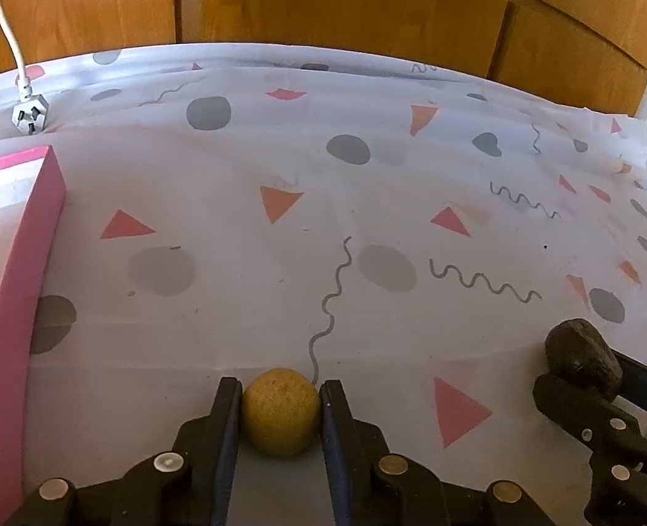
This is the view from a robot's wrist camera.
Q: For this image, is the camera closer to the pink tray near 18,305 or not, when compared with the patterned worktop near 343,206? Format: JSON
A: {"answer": true}
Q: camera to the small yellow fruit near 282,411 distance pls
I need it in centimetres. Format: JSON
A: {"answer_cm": 10.2}
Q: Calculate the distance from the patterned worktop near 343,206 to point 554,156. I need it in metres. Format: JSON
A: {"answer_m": 0.265}
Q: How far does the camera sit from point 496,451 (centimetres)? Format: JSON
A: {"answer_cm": 11.8}
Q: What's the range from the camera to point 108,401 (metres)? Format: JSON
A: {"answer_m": 0.104}
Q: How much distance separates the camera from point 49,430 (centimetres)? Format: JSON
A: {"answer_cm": 9.0}
